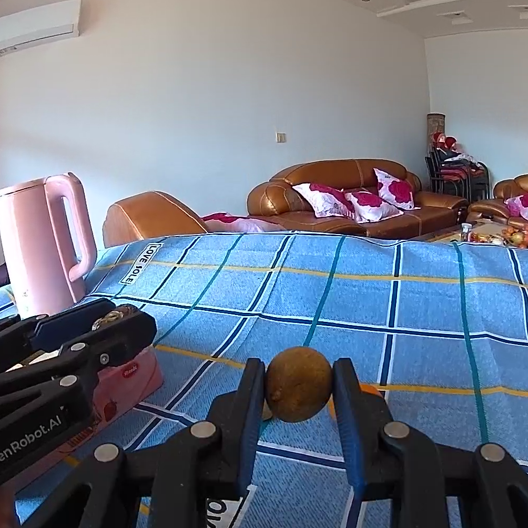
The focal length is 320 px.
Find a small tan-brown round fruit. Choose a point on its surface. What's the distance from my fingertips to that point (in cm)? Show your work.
Where the fingertips would meet: pixel (298, 373), depth ≈ 12.9 cm
Small tan-brown round fruit: pixel (298, 392), depth ≈ 10.8 cm
Ahead = object depth - fingertip depth = 10.8 - 12.9 = -2.1 cm
Right of the fingertips ≈ 0.0 cm
Down from the fingertips ≈ 0.1 cm
Distance = √(ahead² + right² + down²) = √((-2.1)² + 0.0² + 0.1²) = 2.1 cm
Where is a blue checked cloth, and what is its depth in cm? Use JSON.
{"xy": [424, 343], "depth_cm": 28.5}
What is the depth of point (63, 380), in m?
0.09
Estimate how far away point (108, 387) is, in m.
0.21
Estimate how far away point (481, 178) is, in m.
3.32
